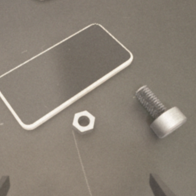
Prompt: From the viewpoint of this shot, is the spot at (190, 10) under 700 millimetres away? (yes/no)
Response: yes

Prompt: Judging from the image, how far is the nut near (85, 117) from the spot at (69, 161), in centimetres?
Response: around 4.6 centimetres

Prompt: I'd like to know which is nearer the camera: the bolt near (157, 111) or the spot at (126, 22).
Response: the bolt near (157, 111)

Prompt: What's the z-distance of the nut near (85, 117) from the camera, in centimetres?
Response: around 22.4 centimetres

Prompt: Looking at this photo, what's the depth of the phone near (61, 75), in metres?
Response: around 0.243 metres

